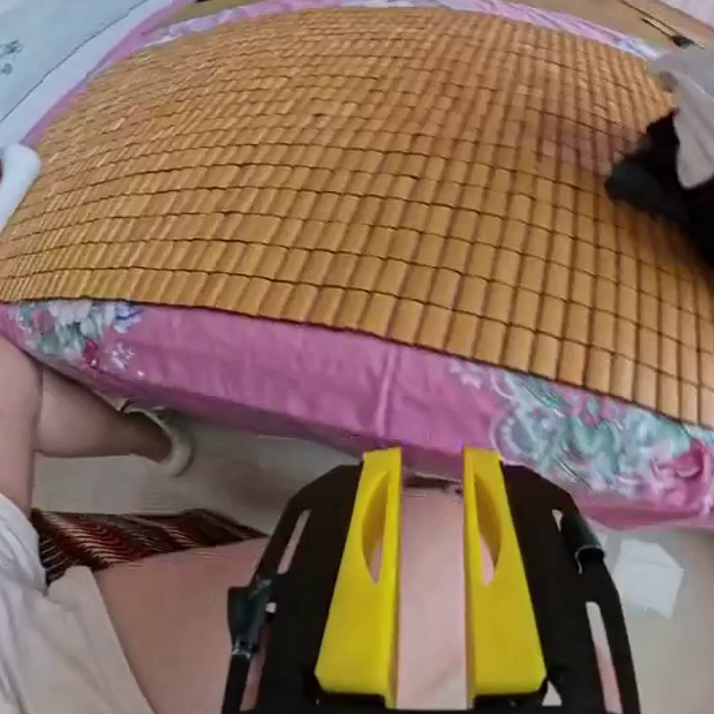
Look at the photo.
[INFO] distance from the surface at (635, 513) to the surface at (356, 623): 0.411 m
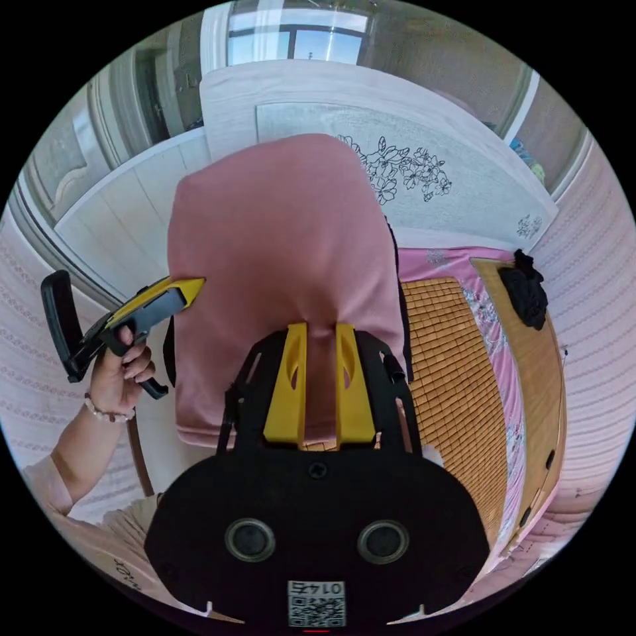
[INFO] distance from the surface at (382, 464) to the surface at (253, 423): 0.047 m
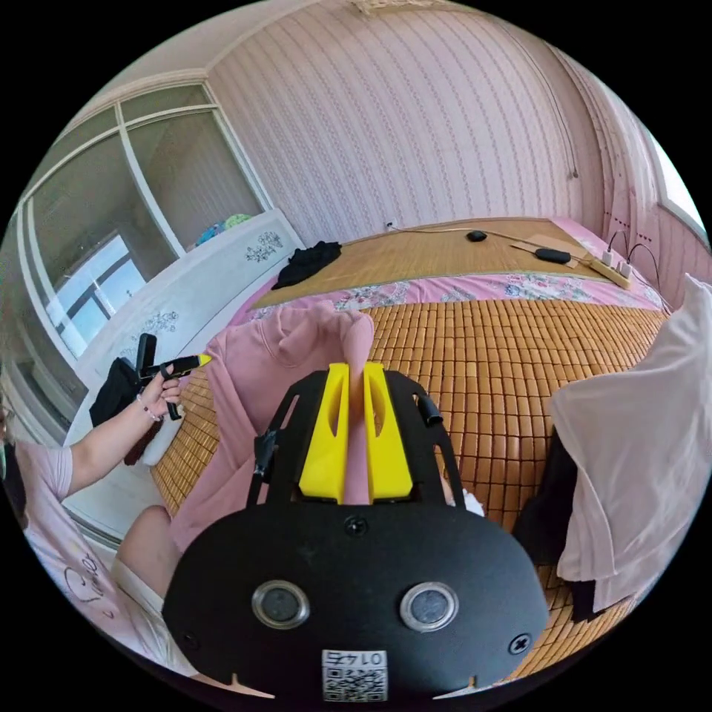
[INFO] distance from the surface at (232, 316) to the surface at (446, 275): 1.301 m
